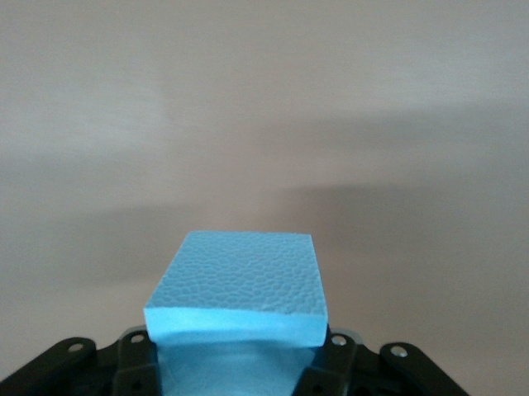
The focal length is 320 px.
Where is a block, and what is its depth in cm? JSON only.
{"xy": [232, 286], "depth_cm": 11.5}
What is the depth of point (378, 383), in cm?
10.1
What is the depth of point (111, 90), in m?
0.273
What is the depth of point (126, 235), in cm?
30.2
